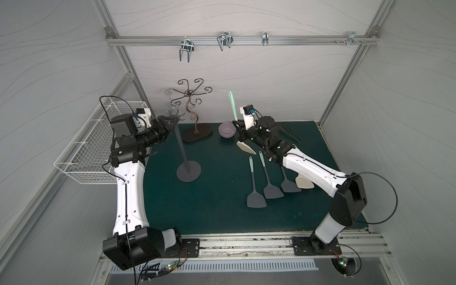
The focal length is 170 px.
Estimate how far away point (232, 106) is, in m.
0.72
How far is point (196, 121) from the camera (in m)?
1.09
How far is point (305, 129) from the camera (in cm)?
120.8
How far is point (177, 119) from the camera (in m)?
0.67
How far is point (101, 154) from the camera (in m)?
0.68
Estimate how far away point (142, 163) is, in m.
0.51
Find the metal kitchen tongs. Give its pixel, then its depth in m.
(299, 140), 1.143 m
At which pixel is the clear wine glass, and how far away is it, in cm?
(168, 92), 93.7 cm
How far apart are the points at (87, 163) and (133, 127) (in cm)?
27.1
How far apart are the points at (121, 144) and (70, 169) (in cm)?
22.0
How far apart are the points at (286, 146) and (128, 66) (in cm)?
89.1
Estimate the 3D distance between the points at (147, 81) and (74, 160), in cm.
59.0
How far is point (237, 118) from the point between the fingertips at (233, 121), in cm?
2.7
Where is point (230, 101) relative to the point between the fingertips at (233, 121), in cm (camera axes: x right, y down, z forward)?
-1.5, -7.8, -5.1
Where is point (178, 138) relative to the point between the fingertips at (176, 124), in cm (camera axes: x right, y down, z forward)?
-1.6, 5.8, 7.8
